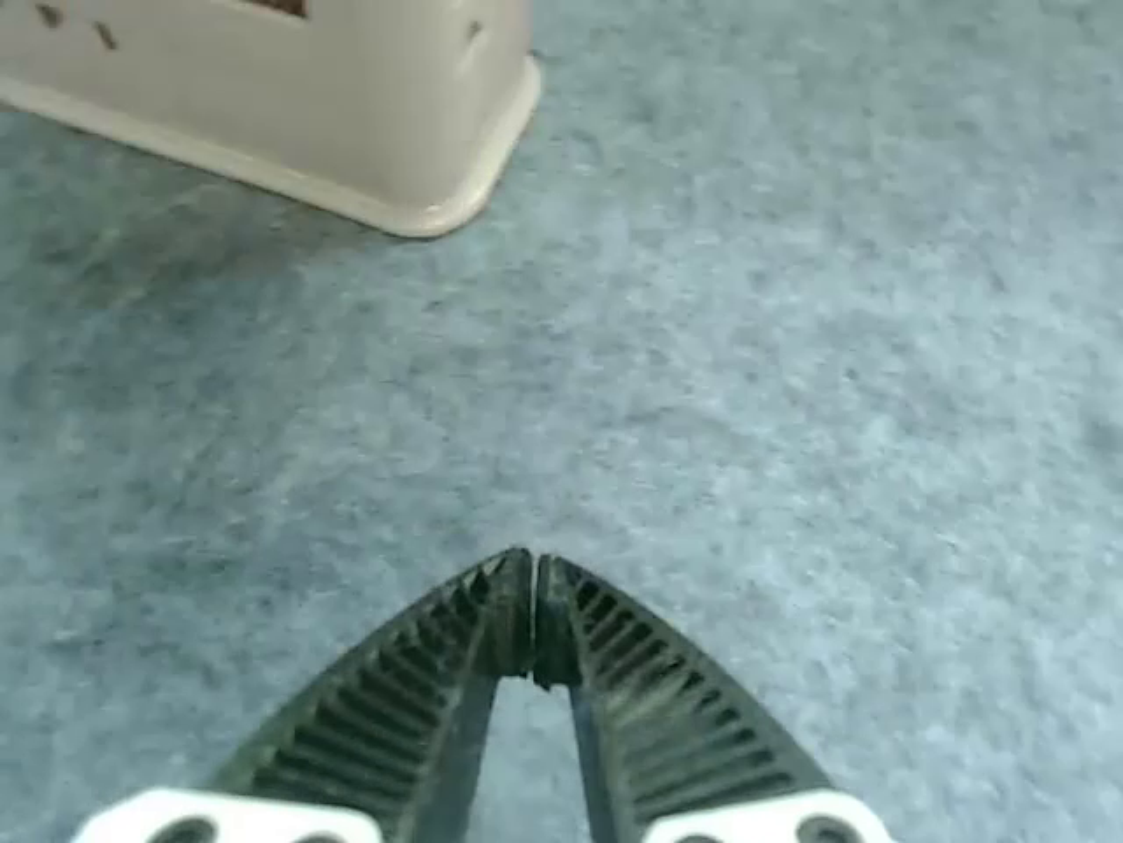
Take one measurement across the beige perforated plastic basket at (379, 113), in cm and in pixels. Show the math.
Physical size ≈ 12.3 cm
Edges: (53, 118), (527, 118)
Size in the image = 527 - 53 = 474 px
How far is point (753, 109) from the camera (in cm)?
22.8
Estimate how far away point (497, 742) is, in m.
0.152
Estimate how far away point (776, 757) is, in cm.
8.5
